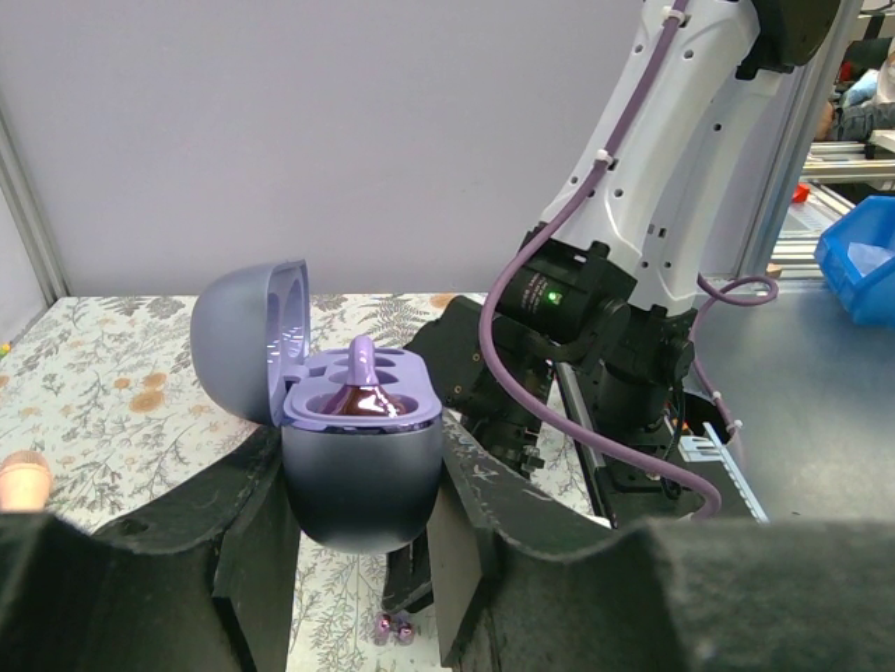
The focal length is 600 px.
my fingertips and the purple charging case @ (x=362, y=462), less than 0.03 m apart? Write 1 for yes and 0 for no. 0
